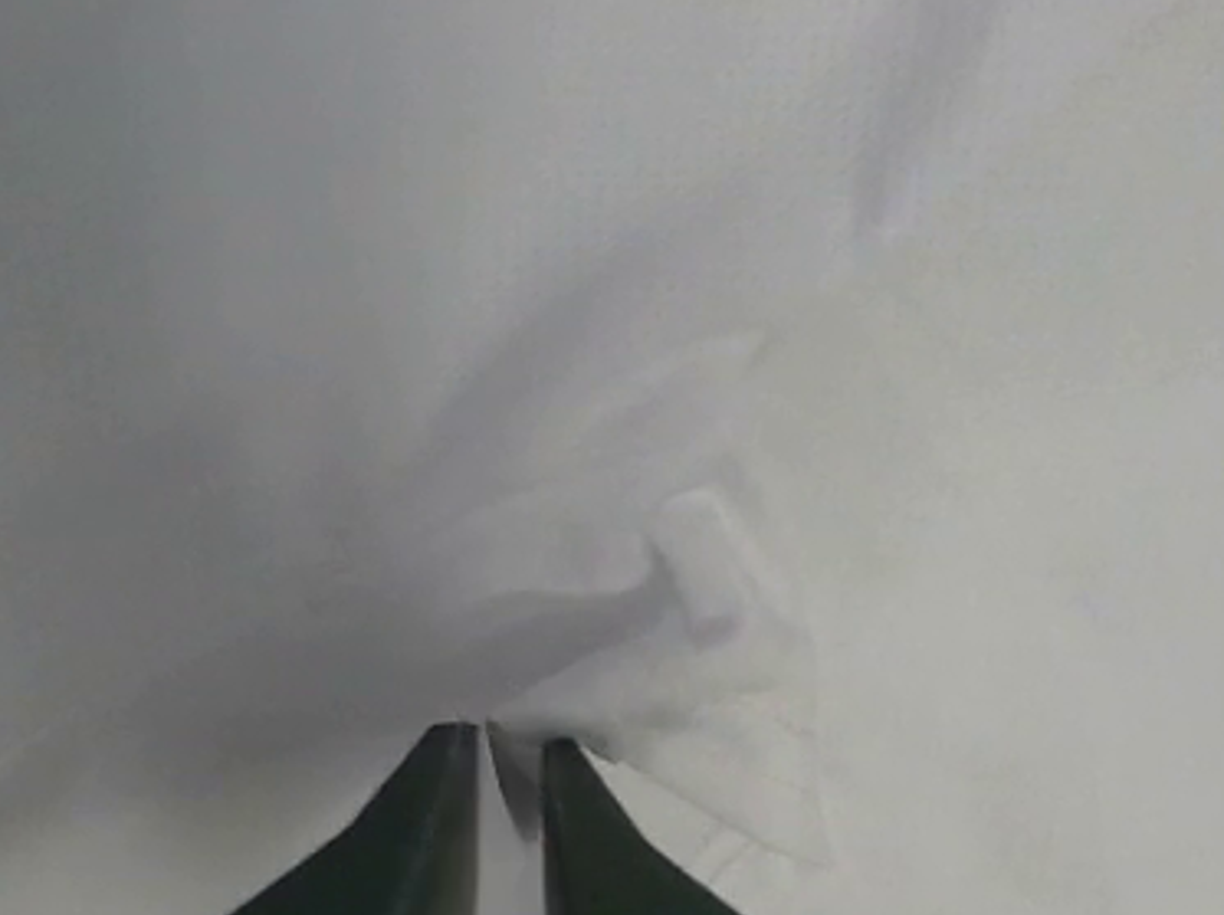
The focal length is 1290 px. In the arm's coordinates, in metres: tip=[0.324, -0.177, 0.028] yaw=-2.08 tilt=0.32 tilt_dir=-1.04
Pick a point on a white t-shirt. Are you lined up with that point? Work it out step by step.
White t-shirt: pixel (638, 591)
Spot straight below the gripper: (483, 683)
Error right in the picture ≈ 0.020 m
Error up in the picture ≈ 0.012 m
Picture right, in the arm's axes = (cos(yaw), sin(yaw)) = (cos(-2.08), sin(-2.08)) = (-0.487, -0.873)
Picture up, in the arm's axes = (-sin(yaw), cos(yaw)) = (0.873, -0.487)
Move = error right * picture right + error up * picture up = 0.020 * (-0.487, -0.873) + 0.012 * (0.873, -0.487) = (0.001, -0.023) m
New position = tip + move = (0.324, -0.177) + (0.001, -0.023) = (0.325, -0.200) m
Length of the move = sqrt(0.001^2 + (-0.023)^2) = 0.023 m
Lined up (within 0.02 m)? 0.023 >= 0.02, so no
